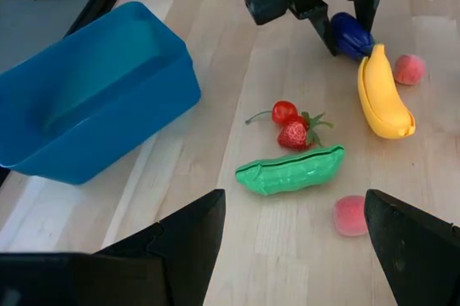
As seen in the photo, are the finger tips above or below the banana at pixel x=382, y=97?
The finger tips appear below the banana at pixel x=382, y=97 in the photo.
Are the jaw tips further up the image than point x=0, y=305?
Yes.
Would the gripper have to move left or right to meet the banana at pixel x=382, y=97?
Right, that's it.
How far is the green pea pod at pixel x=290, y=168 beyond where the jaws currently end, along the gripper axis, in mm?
Roughly 111 mm ahead of the tips.
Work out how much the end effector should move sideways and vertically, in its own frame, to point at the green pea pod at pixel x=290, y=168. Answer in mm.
The gripper should go 4 mm to the right and 31 mm down.
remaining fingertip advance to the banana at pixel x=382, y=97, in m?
0.147 m from the fingertips.
